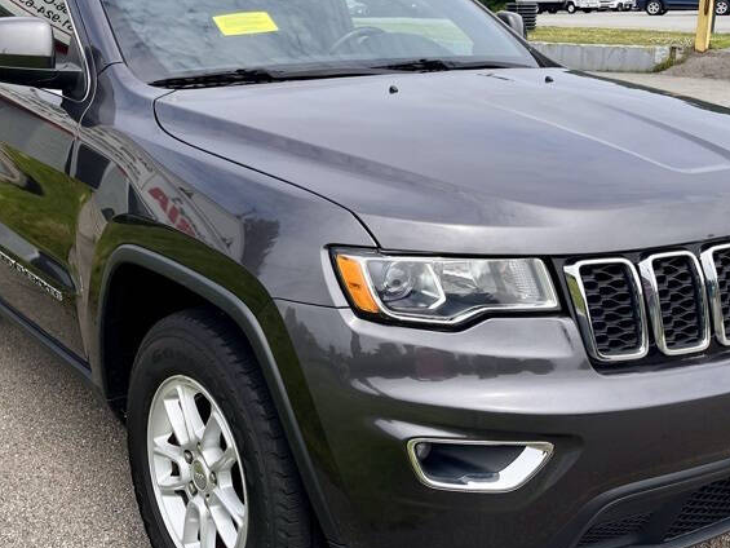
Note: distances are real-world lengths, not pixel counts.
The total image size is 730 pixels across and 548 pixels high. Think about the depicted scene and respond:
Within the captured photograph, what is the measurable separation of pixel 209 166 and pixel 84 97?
2.32ft

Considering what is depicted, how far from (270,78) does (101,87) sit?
19.3 inches

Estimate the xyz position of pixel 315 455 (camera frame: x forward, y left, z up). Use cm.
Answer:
(216, 10, -37)

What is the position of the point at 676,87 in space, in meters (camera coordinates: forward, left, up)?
(15.70, -4.51, 2.72)

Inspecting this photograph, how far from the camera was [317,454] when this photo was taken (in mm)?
2154

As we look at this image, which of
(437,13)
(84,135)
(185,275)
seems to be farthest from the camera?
(437,13)

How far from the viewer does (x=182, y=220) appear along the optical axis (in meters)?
2.47

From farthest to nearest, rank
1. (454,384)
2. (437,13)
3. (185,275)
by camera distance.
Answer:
(437,13)
(185,275)
(454,384)

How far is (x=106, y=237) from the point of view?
9.08ft

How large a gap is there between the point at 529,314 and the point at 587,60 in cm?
1726

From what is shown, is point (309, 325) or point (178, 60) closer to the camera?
point (309, 325)

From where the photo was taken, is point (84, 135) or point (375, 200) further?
point (84, 135)

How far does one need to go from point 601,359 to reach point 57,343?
6.25 ft

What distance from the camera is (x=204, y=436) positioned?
8.32ft

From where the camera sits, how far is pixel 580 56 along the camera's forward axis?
18.8 metres

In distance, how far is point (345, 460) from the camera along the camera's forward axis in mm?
2110

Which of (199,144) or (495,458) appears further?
(199,144)

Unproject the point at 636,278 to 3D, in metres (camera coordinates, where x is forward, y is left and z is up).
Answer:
(2.16, -0.54, -0.01)

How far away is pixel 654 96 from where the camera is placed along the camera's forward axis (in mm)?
3237

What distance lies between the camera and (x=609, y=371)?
6.95ft

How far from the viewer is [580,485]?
6.83 ft

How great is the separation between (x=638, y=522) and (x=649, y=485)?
6.2 inches

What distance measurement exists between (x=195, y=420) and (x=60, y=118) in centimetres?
107
